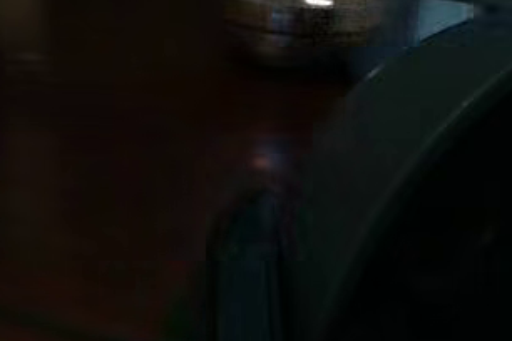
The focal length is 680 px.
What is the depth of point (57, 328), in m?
0.301
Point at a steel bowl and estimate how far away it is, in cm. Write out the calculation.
Location: (296, 10)
Endpoints: (223, 10), (382, 10)
Span in pixels = 382 − 223 = 159 px
Physical span ≈ 12.4 cm
Depth = focal length × physical span ÷ span in pixels = 680 × 12.4 ÷ 159 = 53.0 cm
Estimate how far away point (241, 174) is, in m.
0.417
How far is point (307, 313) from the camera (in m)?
0.070
